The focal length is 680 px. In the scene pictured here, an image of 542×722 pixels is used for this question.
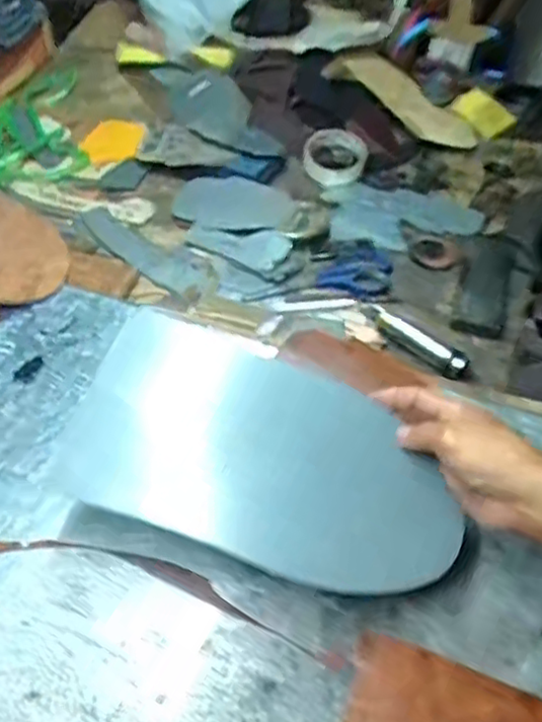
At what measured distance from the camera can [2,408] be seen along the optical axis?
2.138ft

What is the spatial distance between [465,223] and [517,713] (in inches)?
24.74

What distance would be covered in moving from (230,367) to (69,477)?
156 millimetres

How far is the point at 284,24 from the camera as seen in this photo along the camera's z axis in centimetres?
124.3

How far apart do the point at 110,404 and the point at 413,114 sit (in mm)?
732

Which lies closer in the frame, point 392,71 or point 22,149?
point 22,149

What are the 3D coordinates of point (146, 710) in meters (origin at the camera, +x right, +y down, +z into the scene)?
(-0.089, 0.251, 0.464)

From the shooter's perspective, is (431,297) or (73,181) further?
(73,181)

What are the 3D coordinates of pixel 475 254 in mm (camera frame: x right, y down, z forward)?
(237, -123, 828)

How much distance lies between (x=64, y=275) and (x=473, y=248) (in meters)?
0.482

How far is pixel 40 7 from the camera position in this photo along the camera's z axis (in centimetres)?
113.9

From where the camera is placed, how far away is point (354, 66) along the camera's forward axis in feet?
3.392

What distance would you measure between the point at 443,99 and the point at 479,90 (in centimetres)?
5.5

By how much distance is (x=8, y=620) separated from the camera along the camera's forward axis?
1.659 ft

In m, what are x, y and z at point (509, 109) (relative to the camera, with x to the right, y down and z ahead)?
(0.358, -0.380, 1.095)

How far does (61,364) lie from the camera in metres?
0.693

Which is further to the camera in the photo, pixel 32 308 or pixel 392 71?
pixel 392 71

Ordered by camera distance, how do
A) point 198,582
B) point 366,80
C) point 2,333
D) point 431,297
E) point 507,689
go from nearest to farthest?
1. point 507,689
2. point 198,582
3. point 2,333
4. point 431,297
5. point 366,80

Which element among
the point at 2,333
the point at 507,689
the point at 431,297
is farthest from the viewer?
the point at 431,297

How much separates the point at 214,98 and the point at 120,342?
26.39 inches

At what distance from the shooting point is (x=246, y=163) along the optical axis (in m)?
0.963

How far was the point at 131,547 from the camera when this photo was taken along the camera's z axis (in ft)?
1.814

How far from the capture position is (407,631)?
50.6 centimetres
